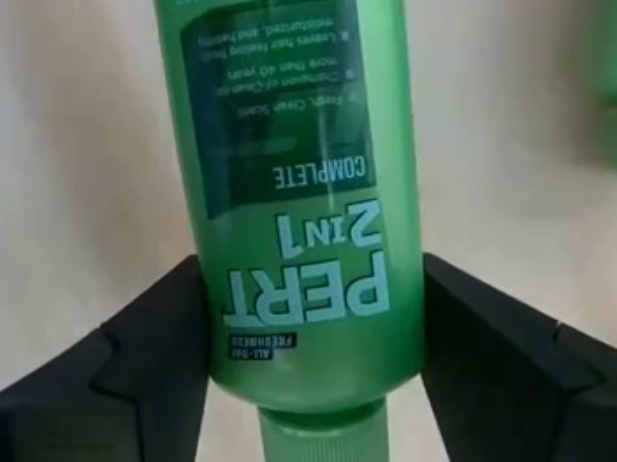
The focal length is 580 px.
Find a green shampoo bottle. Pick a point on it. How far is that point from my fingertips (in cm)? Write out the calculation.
Where the fingertips would meet: pixel (323, 287), depth ≈ 10.9 cm
Green shampoo bottle: pixel (289, 139), depth ≈ 7.9 cm
Forward = object depth - fingertip depth = 7.9 - 10.9 = -3.0 cm
Right of the fingertips ≈ -0.8 cm
Down from the fingertips ≈ -2.5 cm
Distance = sqrt(forward^2 + right^2 + down^2) = sqrt((-3.0)^2 + (-0.8)^2 + (-2.5)^2) = 4.0 cm
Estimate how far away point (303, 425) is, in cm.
8.7
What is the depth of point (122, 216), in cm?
14.3
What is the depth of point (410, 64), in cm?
13.8
